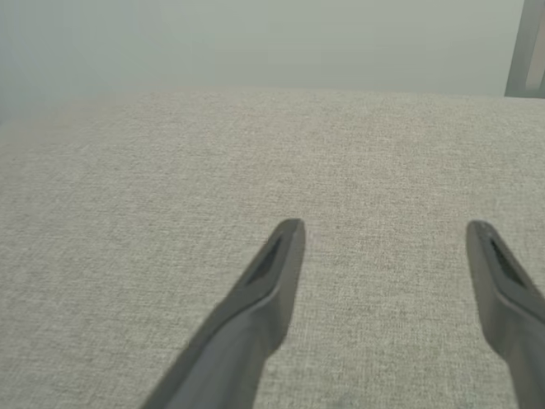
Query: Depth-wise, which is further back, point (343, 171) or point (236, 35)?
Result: point (236, 35)
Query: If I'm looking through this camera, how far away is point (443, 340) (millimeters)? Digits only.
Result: 157
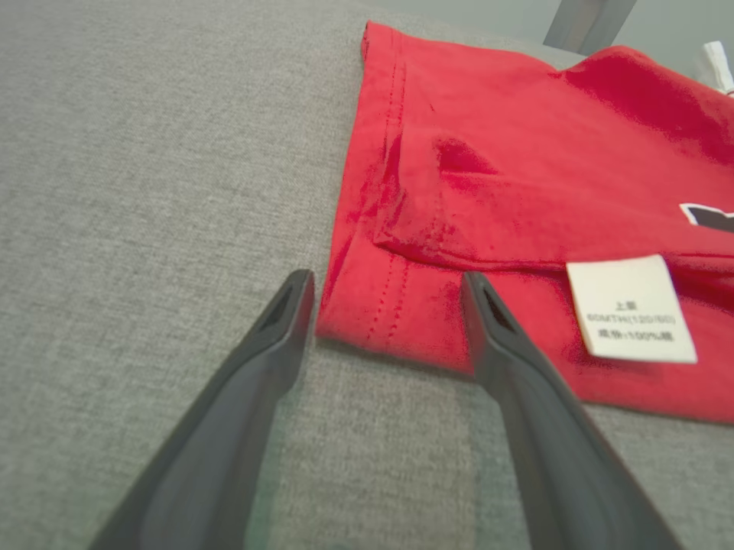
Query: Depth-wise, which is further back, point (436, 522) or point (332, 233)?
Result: point (332, 233)
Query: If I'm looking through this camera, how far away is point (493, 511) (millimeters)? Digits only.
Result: 86
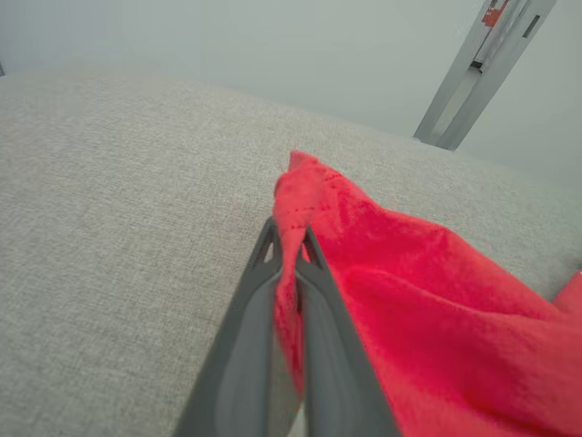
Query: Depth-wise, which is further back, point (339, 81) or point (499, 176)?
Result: point (339, 81)
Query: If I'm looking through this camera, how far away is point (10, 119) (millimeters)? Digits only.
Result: 209
